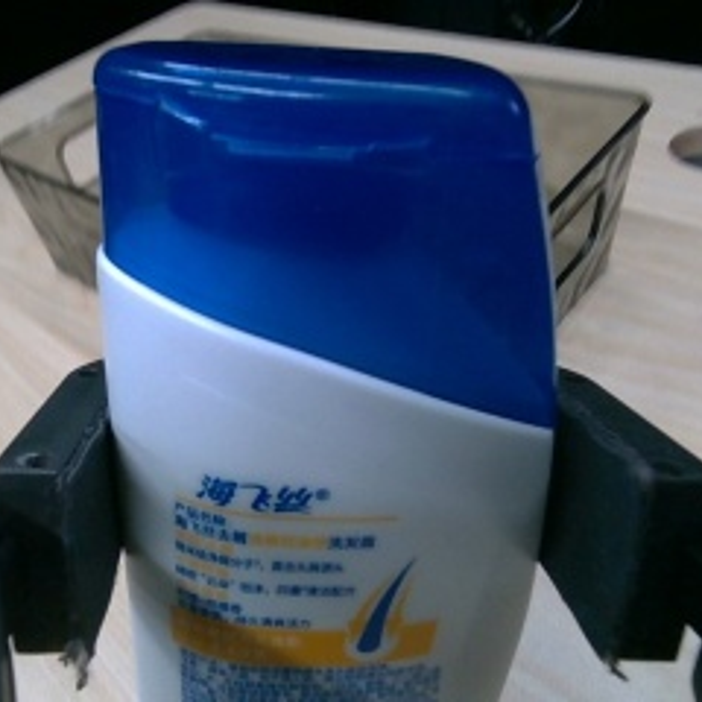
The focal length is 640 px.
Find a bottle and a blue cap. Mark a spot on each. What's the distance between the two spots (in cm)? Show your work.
Bottle: pixel (326, 279), depth ≈ 6.7 cm
Blue cap: pixel (323, 200), depth ≈ 6.4 cm
Offset in the image plane ≈ 0.8 cm
Depth offset = 6.7 − 6.4 = 0.3 cm
Distance = √(offset in the image plane² + depth offset²) = √(0.8² + 0.3²) = 0.9 cm
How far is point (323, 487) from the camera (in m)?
0.071
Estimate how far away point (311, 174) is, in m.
0.063
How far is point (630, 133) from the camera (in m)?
0.225
